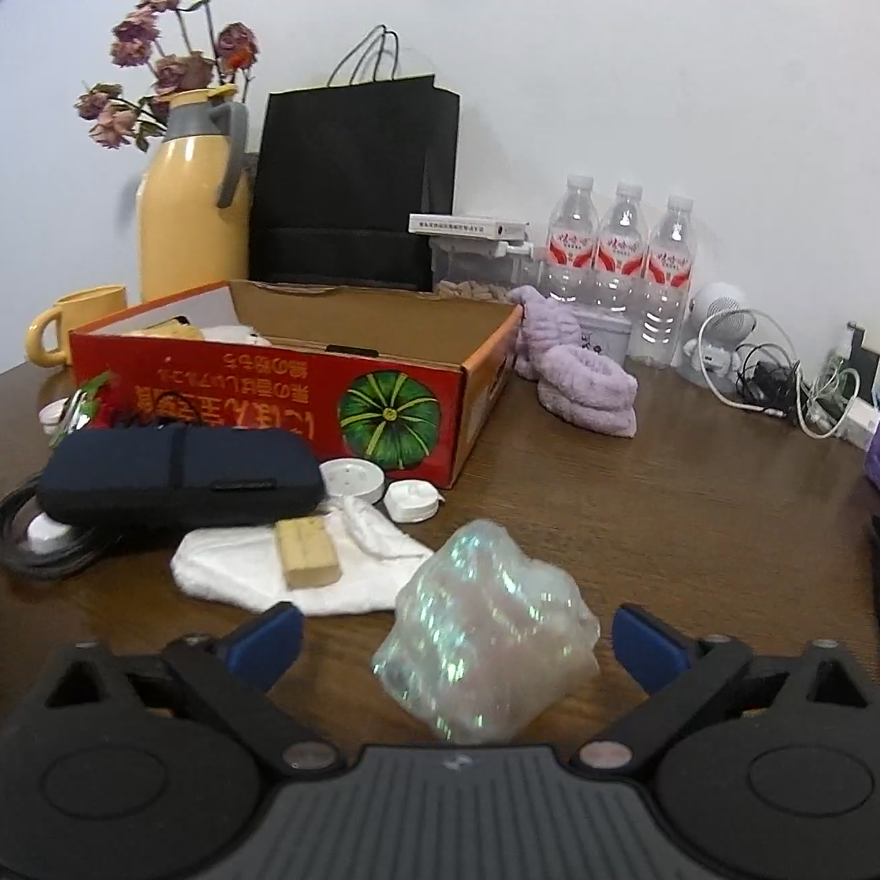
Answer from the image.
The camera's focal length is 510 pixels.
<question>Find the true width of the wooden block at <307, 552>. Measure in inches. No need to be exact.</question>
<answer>I'd estimate 1 inch.</answer>
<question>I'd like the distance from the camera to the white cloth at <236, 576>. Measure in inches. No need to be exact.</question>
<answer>The white cloth at <236, 576> sits about 7 inches away.</answer>
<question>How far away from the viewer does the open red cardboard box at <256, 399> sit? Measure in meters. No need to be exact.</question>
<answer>0.28 meters.</answer>
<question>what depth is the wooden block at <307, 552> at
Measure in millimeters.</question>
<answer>About 195 millimeters.</answer>
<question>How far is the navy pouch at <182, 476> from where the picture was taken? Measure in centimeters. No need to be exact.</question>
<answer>Approximately 19 centimeters.</answer>
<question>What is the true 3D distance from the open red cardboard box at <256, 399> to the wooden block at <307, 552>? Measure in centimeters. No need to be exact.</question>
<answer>13 centimeters</answer>
